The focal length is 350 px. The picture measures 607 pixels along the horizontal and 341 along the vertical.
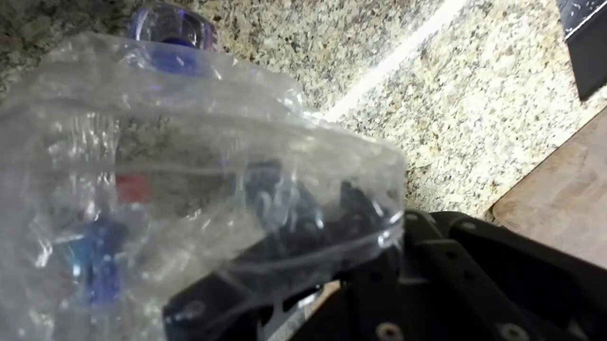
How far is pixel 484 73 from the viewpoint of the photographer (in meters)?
0.536

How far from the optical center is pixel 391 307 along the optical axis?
7.6 cm

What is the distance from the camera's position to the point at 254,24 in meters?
0.393

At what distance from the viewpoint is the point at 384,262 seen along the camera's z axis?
0.095m

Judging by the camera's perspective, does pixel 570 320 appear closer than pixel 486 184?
Yes

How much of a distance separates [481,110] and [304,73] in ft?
1.034

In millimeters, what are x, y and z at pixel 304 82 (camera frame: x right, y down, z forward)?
(-2, -113, 443)

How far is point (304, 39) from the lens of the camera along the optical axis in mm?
419

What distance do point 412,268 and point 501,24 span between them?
52.9cm

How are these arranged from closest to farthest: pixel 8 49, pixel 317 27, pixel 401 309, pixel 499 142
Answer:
1. pixel 401 309
2. pixel 8 49
3. pixel 317 27
4. pixel 499 142

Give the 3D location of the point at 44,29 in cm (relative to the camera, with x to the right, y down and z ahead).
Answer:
(-24.9, -13.5, 33.2)

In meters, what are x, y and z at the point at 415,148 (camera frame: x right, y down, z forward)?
(0.175, -0.036, 0.555)

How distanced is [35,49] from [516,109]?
669 millimetres

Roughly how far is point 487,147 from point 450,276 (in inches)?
23.41

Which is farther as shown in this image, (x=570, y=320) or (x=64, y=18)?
(x=64, y=18)

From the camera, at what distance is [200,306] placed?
0.085 metres

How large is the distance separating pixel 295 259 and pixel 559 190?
70.6 cm

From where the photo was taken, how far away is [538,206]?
640 mm

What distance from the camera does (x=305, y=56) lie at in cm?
42.8

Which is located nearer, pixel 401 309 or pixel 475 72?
pixel 401 309

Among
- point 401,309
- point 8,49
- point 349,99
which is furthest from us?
point 349,99

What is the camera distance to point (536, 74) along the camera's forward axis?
0.571 meters

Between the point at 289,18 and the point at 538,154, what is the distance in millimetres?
549
